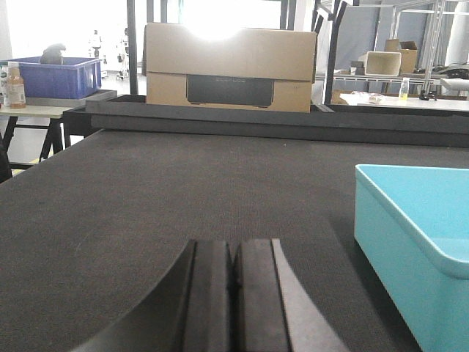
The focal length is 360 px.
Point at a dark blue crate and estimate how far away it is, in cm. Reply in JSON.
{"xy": [55, 77], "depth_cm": 139.0}
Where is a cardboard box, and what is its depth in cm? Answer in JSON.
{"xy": [231, 66], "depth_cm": 96.7}
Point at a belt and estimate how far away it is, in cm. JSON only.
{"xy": [147, 199], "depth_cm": 57.2}
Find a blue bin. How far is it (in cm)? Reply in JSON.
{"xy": [418, 243], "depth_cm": 29.9}
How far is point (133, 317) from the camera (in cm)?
7.7
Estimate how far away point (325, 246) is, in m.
0.46
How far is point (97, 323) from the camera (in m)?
0.32
